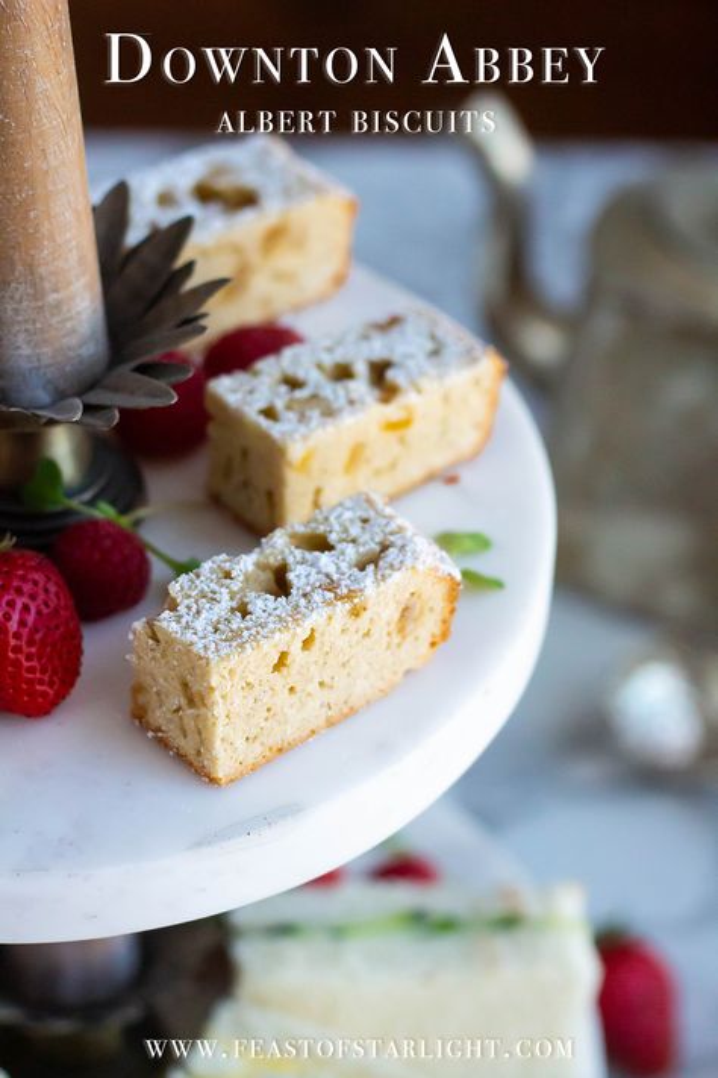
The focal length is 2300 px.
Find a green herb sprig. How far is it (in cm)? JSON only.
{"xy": [56, 499], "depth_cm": 47.2}
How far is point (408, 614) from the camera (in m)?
0.463
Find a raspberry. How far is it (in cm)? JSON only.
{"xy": [102, 567], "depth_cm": 46.2}
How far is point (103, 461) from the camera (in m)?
0.493
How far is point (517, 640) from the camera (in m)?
0.476
